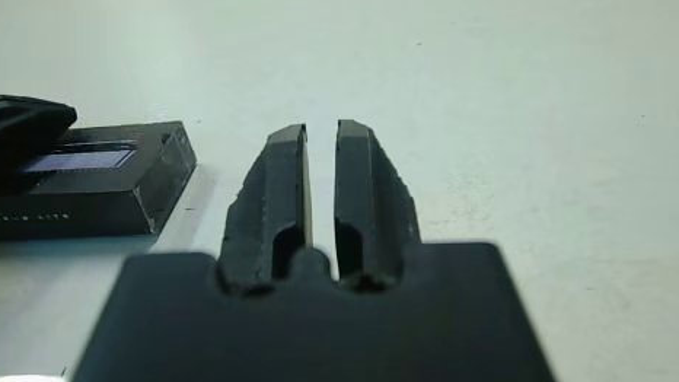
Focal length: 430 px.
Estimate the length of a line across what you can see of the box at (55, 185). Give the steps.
Actual span: about 4.4 cm
Edge pixels: (52, 147), (59, 237)
Span in the image = sqrt((59 - 52)^2 + (237 - 147)^2) = 90 px
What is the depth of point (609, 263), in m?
0.143
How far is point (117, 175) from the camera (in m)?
0.185
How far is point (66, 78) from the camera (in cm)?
35.9
